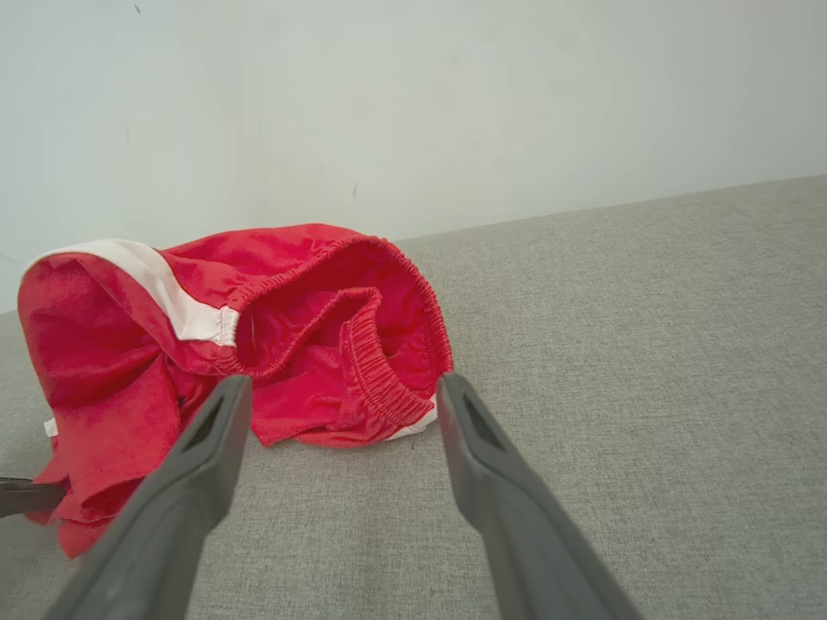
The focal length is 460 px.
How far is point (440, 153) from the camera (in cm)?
53.2
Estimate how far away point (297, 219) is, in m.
0.60
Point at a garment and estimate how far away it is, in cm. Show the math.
Position in the image: (284, 322)
Opposite edges: (50, 409), (419, 274)
Size in the image = √((419 - 50)² + (409 - 274)²) = 393 px
Physical size ≈ 20.5 cm
Depth = focal length × physical size / size in the image = 460 × 20.5 / 393 = 24.0 cm
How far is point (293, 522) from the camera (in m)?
0.21
